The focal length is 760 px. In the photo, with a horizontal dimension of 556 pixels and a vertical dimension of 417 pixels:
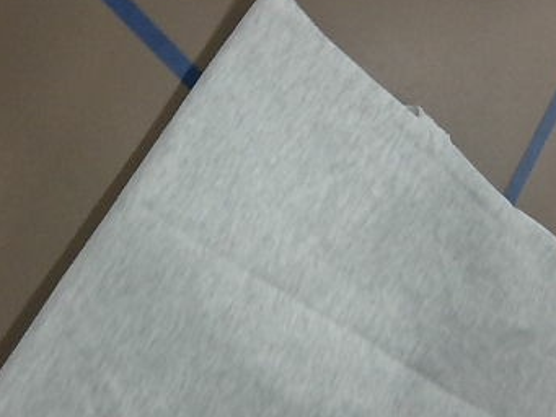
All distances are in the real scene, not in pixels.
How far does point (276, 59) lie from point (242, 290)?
10.9cm

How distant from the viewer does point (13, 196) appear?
0.29 metres

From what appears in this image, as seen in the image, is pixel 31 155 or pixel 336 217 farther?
pixel 336 217

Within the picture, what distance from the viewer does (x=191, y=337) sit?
0.32 metres

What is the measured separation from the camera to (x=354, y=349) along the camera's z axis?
14.38 inches

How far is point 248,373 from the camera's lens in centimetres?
33.4

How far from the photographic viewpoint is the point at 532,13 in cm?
45.5

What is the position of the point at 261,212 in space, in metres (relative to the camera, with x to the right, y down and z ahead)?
(-0.007, 0.002, 0.344)

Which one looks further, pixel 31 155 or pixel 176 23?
pixel 176 23

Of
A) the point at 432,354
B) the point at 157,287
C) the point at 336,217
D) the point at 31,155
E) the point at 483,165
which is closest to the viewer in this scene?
the point at 31,155

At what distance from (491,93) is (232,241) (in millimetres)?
188

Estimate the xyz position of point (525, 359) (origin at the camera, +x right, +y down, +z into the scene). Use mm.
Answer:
(135, 82, 424)

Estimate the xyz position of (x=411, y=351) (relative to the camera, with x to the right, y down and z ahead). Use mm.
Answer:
(66, 70, 383)

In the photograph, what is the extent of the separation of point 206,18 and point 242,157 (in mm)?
65

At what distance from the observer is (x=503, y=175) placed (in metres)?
0.43

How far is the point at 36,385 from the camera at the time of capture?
0.937 feet

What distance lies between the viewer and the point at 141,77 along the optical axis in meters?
0.32

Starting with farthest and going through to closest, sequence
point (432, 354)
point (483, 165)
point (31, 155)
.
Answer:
point (483, 165) → point (432, 354) → point (31, 155)

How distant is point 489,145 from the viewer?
16.75 inches

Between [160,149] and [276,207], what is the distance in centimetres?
6.2

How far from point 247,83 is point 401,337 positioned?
0.15 meters

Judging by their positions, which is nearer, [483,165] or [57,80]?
[57,80]

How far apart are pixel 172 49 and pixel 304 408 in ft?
0.56
